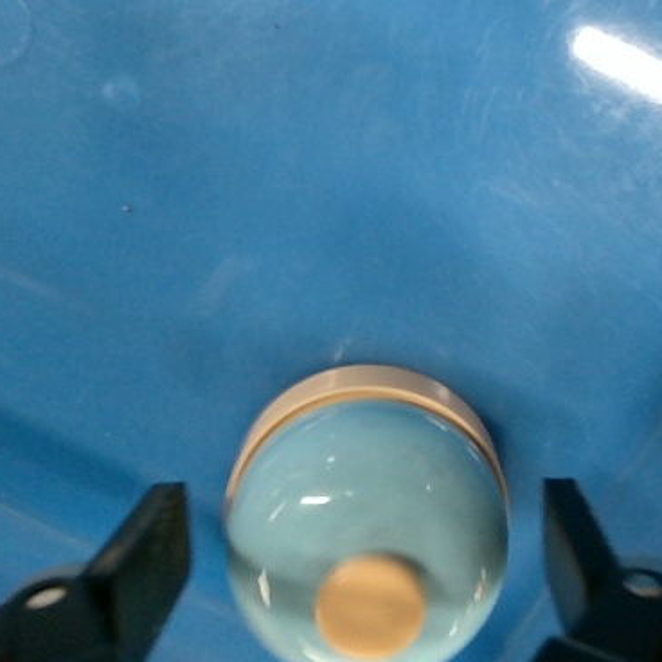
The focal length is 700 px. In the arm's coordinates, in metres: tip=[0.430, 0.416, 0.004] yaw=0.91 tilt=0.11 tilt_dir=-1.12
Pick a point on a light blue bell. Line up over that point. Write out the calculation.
Light blue bell: at (366, 535)
Spot straight below the gripper: (364, 500)
Error right in the image ≈ 0.004 m
Error up in the image ≈ 0.013 m (measured in the arm's xy plane; from this camera angle, the point appears below the landing spot)
Image right, in the arm's axes = (cos(yaw), sin(yaw)) = (cos(0.91), sin(0.91)) = (0.614, 0.790)
Image up, in the arm's axes = (-sin(yaw), cos(yaw)) = (-0.790, 0.614)
Move = error right × image right + error up × image up = 0.004 × (0.614, 0.790) + 0.013 × (-0.790, 0.614) = (-0.008, 0.011) m
Goal = tip + move = (0.430, 0.416) + (-0.008, 0.011) = (0.422, 0.427) m
Distance to move = √((-0.008)² + 0.011²) = 0.014 m
Lined up before moving (within 0.02 m)? 0.014 < 0.02, so yes
